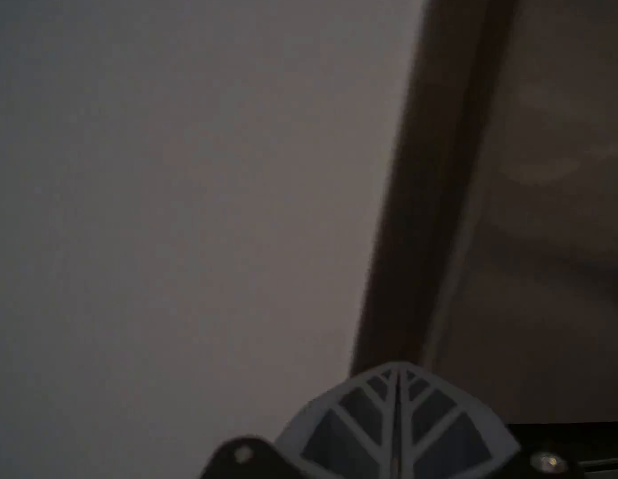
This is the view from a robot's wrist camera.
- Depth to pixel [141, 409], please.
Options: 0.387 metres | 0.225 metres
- 0.225 metres
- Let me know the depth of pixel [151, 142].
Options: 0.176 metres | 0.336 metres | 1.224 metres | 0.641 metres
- 0.176 metres
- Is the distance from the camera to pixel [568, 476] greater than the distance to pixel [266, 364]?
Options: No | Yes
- No
